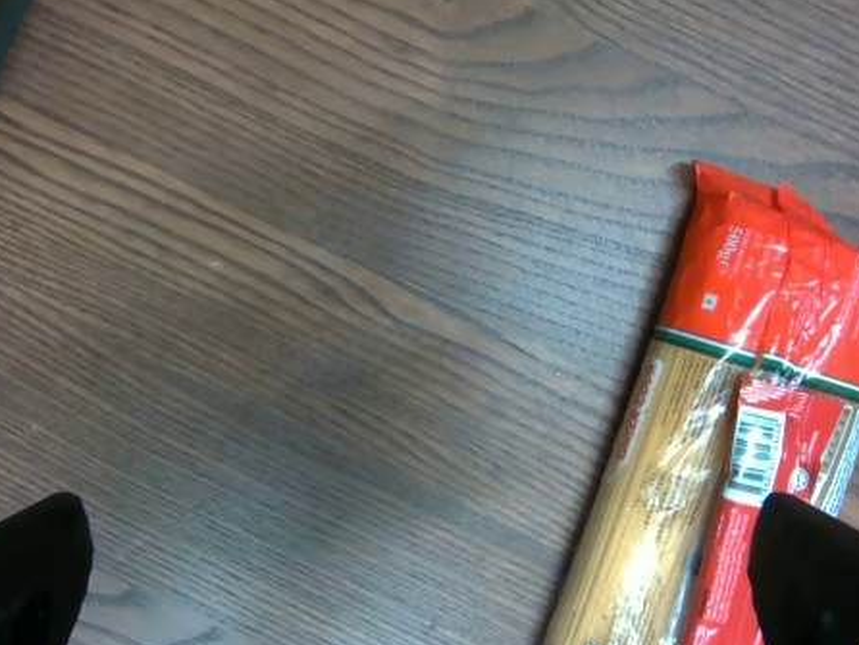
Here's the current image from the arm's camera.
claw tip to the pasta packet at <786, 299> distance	182 mm
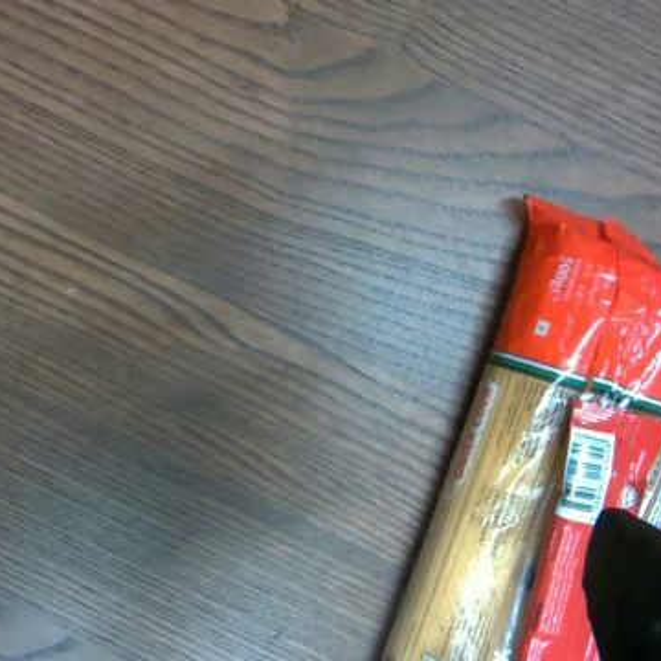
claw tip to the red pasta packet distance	188 mm
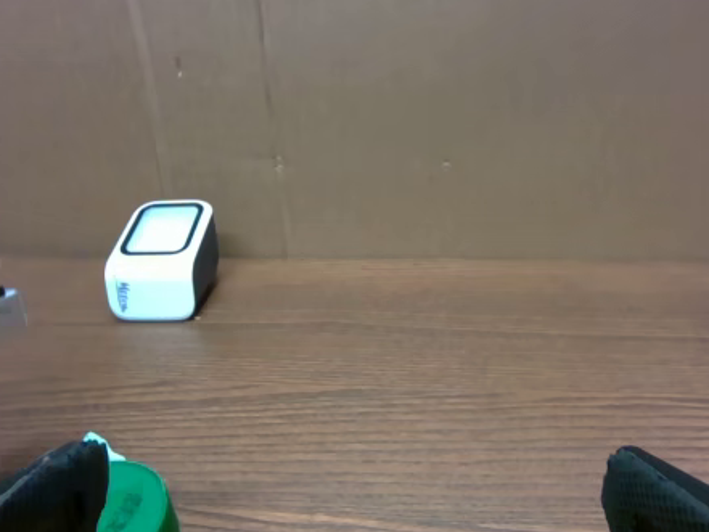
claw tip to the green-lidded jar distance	154 mm
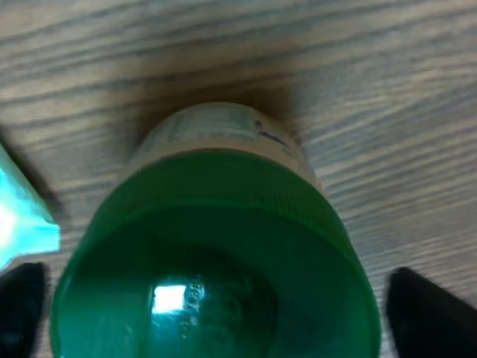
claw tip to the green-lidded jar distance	27 mm
